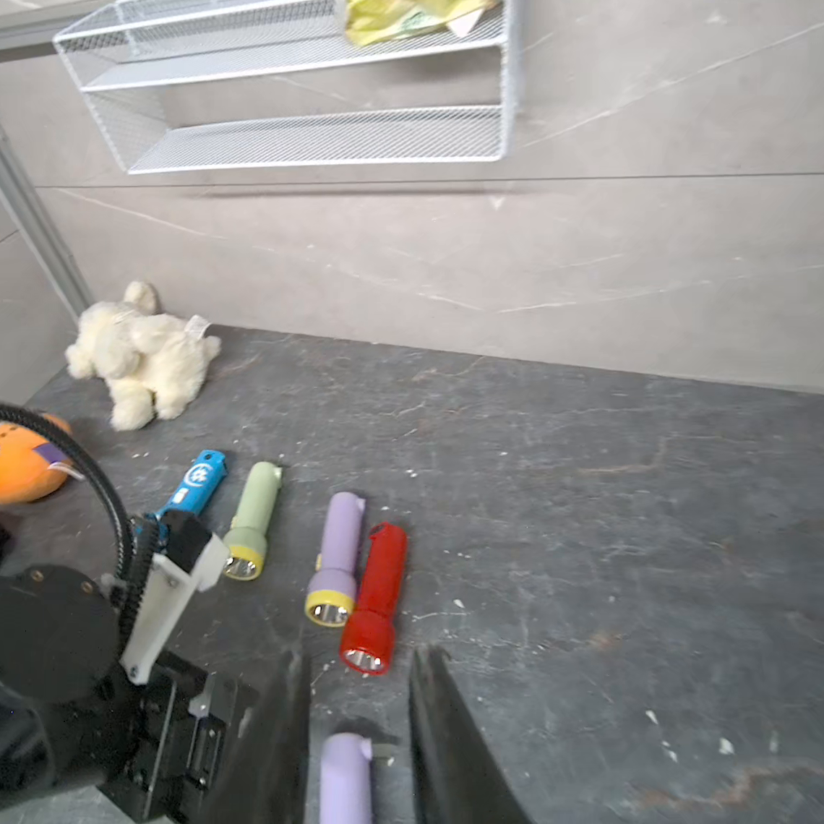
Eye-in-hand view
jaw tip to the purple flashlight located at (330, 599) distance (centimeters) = 35
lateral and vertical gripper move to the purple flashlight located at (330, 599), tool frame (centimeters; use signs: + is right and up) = [-3, -26]
